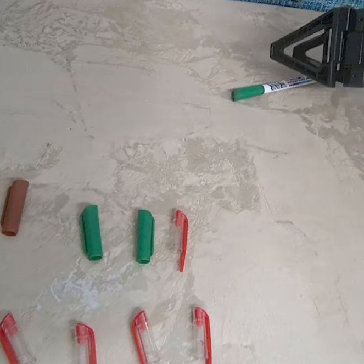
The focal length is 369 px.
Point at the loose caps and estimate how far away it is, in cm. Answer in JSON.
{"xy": [91, 233], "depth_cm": 29.5}
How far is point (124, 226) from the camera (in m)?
0.317
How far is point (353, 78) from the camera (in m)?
0.360
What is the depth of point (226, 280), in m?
0.321
